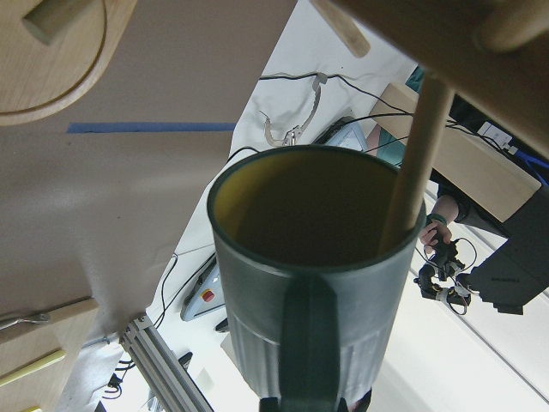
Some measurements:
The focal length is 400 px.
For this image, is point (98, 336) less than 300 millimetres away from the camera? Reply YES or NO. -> NO
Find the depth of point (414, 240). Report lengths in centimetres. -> 14 centimetres
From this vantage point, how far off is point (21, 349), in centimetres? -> 46 centimetres
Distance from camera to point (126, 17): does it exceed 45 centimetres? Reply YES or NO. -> NO
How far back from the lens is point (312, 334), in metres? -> 0.11 metres
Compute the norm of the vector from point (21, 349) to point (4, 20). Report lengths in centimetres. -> 38 centimetres
